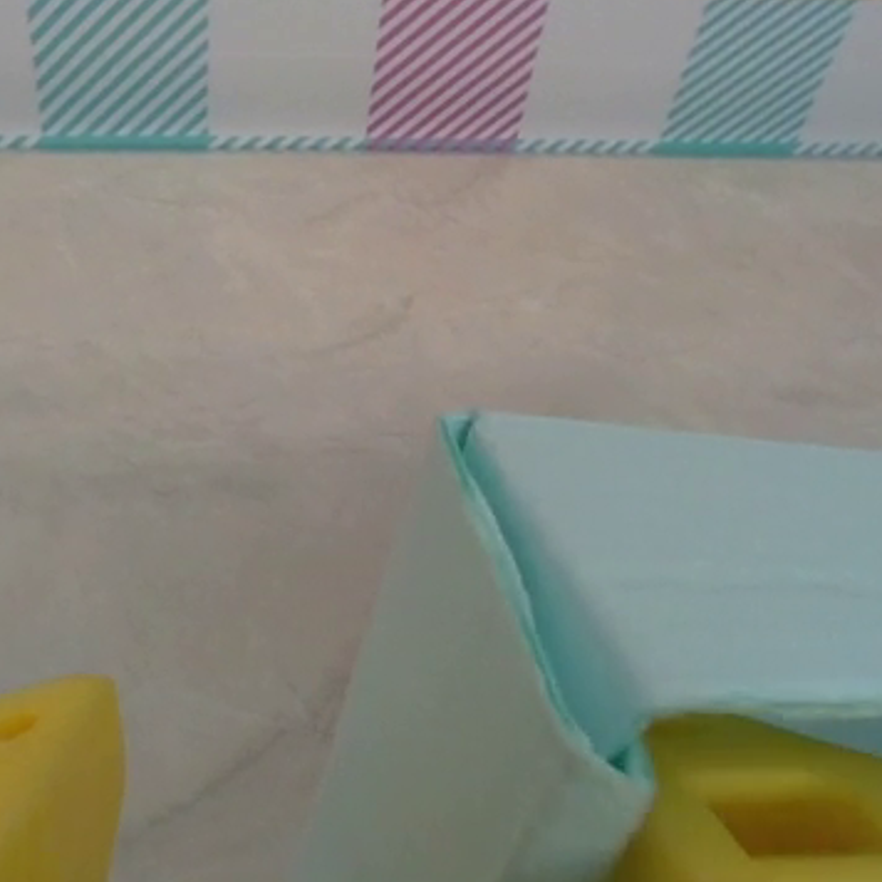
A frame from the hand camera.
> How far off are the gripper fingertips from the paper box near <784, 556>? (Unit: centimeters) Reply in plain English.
It's 4.4cm.
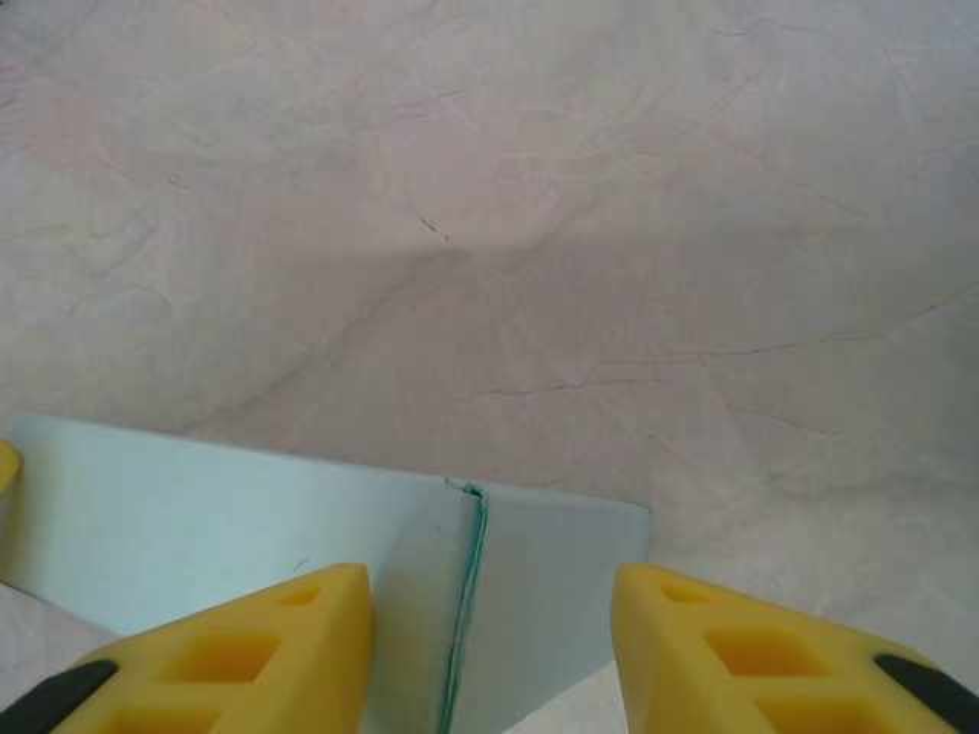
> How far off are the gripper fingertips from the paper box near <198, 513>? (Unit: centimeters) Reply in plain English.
It's 6.6cm.
